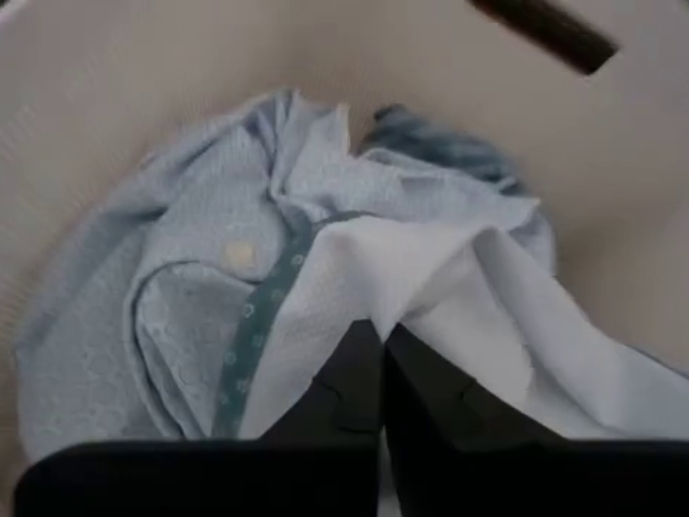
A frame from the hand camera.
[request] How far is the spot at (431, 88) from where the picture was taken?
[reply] Approx. 29.4 cm.
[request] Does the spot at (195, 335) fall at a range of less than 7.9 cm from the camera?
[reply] No.
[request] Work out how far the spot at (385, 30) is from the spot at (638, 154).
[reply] Approx. 16.5 cm.
